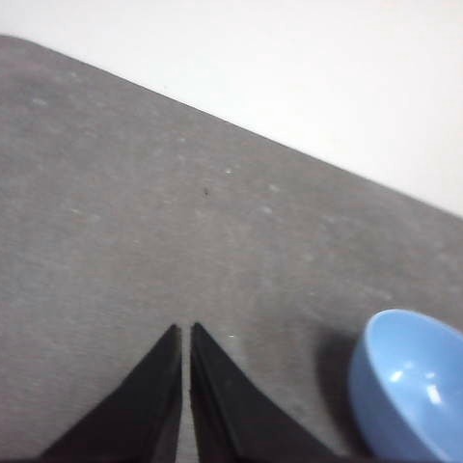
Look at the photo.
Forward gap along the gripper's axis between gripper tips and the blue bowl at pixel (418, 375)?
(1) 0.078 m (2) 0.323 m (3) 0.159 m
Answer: 3
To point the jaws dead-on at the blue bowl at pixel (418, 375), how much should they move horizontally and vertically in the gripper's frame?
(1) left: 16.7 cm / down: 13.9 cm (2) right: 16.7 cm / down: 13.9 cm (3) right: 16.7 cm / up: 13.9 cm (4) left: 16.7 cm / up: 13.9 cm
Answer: 2
